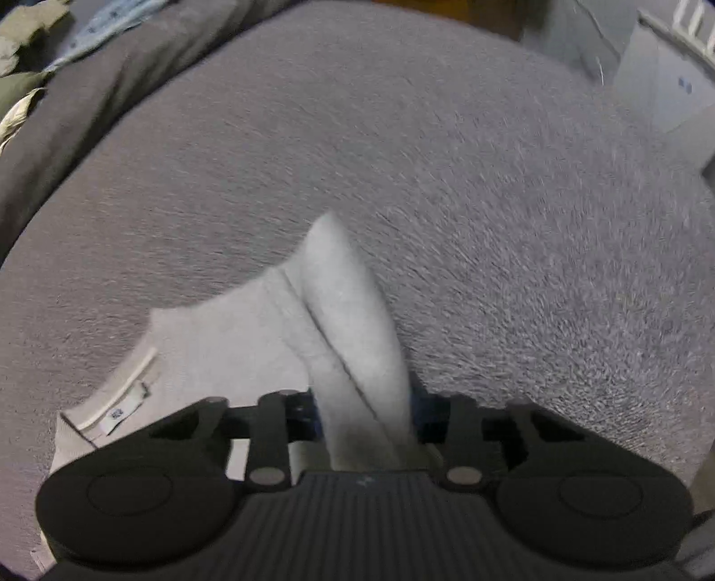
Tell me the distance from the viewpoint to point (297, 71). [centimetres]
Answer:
35.5 centimeters
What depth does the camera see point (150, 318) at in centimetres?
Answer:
22.9 centimeters
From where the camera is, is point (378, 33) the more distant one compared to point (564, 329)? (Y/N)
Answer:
Y
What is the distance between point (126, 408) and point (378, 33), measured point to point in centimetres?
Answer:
52.9 centimeters
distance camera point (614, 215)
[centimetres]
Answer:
22.3 centimeters
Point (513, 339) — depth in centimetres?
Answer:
19.5 centimeters
